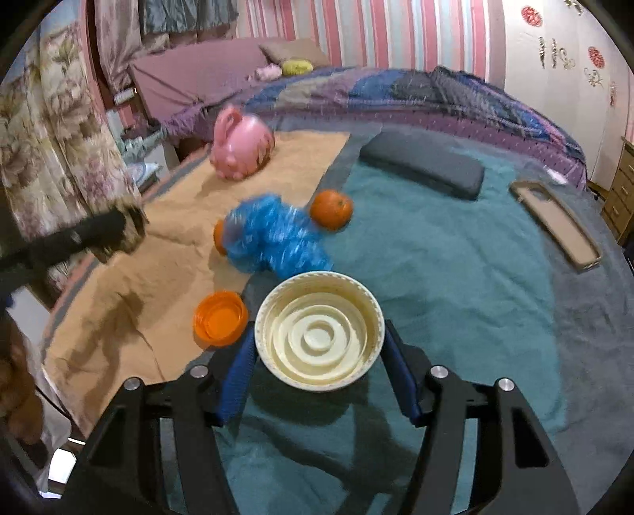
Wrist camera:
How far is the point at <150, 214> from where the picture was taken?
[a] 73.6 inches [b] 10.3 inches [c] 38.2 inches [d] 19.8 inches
[b]
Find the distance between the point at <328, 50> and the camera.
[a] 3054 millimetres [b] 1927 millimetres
[b]
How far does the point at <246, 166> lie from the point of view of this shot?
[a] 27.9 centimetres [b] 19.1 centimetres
[a]
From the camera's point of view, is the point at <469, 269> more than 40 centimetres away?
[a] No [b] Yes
[a]
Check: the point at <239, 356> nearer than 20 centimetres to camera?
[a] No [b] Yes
[b]
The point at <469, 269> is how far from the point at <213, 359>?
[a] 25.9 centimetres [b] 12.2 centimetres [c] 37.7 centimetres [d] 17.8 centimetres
[d]
